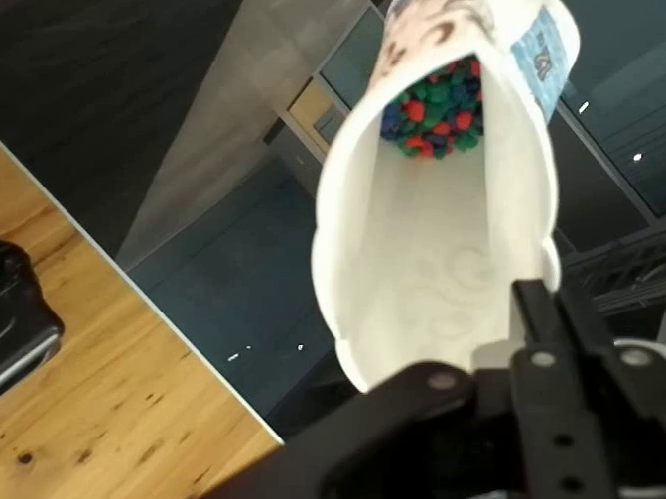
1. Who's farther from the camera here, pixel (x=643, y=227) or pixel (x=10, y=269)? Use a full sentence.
Of pixel (x=643, y=227) and pixel (x=10, y=269), the one farther from the camera is pixel (x=643, y=227).
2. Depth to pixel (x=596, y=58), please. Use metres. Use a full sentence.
From the lens, pixel (x=596, y=58) is about 3.64 metres away.
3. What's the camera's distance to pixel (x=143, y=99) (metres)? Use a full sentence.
The estimated depth of pixel (x=143, y=99) from the camera is 3.10 metres.
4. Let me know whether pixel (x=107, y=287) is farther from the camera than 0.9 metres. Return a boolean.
True
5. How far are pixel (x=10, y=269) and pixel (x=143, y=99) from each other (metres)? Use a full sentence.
A straight line from pixel (x=10, y=269) to pixel (x=143, y=99) would be 1.83 metres long.
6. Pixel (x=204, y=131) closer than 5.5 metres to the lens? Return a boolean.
True
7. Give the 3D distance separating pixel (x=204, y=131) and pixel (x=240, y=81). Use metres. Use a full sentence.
The direct distance between pixel (x=204, y=131) and pixel (x=240, y=81) works out to 0.44 metres.
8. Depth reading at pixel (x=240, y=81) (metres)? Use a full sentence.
Pixel (x=240, y=81) has a depth from the camera of 3.87 metres.
